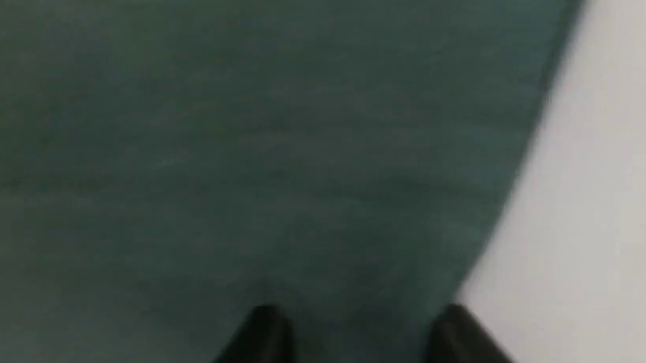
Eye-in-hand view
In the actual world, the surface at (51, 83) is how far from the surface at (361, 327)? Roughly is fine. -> About 61 millimetres, straight-line.
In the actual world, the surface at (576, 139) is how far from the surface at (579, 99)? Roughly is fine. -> About 6 millimetres, straight-line.
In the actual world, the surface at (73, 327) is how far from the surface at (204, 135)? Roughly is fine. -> About 43 millimetres, straight-line.
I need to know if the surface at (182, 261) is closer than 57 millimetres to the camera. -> no
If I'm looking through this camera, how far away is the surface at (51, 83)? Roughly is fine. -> About 109 millimetres from the camera.
